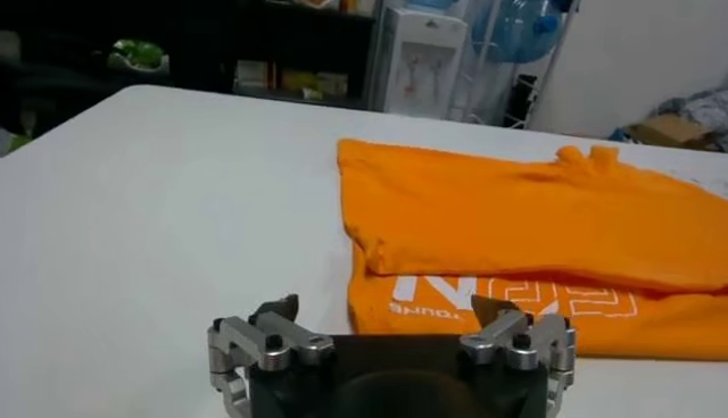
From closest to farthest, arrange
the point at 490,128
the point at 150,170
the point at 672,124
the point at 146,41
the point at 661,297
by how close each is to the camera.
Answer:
1. the point at 661,297
2. the point at 150,170
3. the point at 490,128
4. the point at 146,41
5. the point at 672,124

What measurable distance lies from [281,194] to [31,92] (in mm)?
878

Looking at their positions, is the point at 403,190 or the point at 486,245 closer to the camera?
the point at 486,245

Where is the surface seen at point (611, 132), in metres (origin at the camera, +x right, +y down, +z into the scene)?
(1.492, -0.490, 2.264)

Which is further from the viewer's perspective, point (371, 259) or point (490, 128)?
point (490, 128)

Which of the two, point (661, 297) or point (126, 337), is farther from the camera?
point (661, 297)

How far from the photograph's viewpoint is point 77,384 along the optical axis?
18.2cm

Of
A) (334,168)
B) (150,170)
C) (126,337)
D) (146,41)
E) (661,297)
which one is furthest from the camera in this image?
(146,41)

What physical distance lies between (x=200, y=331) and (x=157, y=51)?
5.556ft

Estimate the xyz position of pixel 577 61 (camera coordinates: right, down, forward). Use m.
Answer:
(1.141, -0.819, 2.013)

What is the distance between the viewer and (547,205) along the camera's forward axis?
411mm

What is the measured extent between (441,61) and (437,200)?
1.368 meters

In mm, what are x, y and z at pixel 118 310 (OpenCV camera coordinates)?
(-149, 59, 222)

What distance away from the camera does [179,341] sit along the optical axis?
0.210 metres

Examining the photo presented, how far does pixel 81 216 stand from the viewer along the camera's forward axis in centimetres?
28.9

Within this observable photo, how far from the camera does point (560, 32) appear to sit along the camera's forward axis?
151.4 cm

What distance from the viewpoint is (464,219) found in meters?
0.357

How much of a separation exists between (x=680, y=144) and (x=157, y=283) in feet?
8.083

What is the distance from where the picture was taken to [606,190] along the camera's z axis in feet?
1.535

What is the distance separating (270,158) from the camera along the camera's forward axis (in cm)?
41.7

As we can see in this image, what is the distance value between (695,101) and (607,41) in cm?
66.2

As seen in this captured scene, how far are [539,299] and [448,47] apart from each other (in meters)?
1.477

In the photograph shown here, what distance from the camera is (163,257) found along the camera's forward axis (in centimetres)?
26.4
